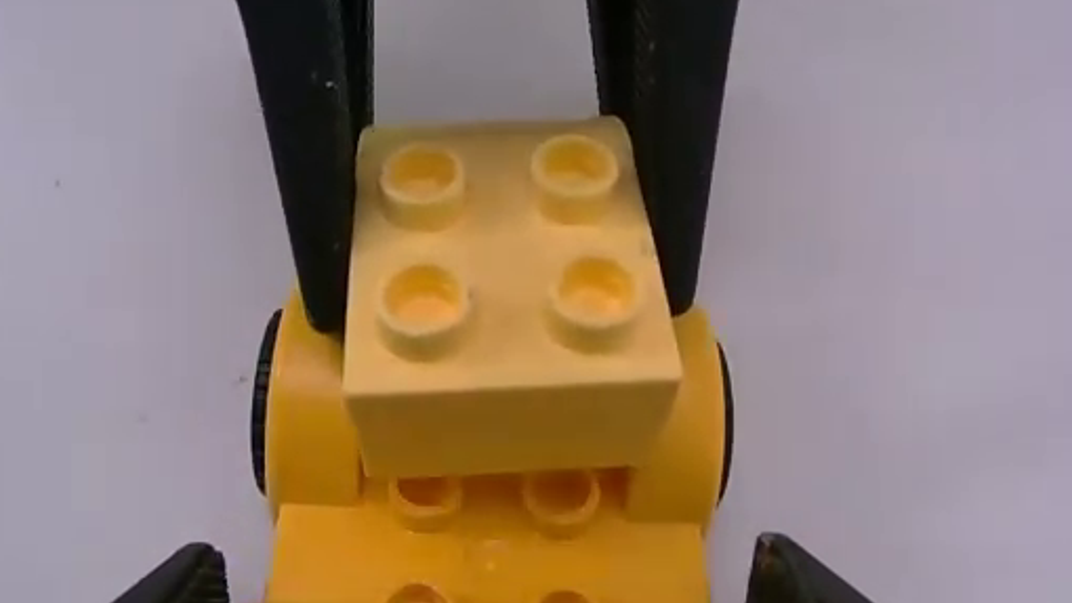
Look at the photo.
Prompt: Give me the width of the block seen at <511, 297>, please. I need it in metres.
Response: 0.033 m

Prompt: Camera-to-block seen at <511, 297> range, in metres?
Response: 0.087 m

